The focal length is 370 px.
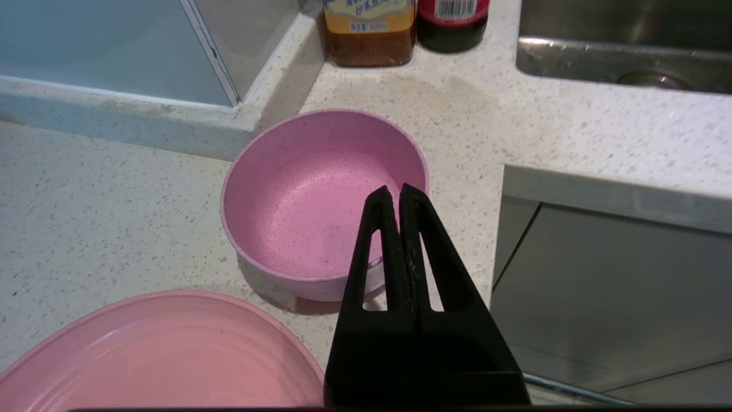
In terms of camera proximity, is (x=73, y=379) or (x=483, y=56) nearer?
(x=73, y=379)

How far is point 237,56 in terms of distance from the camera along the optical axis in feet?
0.86

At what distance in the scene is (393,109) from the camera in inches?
12.62

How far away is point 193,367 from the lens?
21.4 centimetres

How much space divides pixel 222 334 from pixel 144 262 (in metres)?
0.09

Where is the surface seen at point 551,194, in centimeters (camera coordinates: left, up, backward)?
(-14.5, 1.2, -28.9)

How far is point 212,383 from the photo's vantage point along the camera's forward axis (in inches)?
8.21

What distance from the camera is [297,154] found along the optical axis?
0.862 feet

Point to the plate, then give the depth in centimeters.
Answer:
[154, 355], 22.0 centimeters

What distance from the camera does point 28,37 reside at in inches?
10.89

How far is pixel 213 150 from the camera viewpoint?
0.30m

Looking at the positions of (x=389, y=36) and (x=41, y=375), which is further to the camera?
(x=389, y=36)

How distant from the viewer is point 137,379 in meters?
0.21

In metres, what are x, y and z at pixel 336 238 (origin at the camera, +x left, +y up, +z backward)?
(0.019, -0.019, -0.252)

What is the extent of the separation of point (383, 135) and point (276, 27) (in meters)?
0.14

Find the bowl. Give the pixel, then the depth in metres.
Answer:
[308, 195], 0.273 metres

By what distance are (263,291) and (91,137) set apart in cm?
24.8

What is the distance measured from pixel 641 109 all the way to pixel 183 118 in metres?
0.35
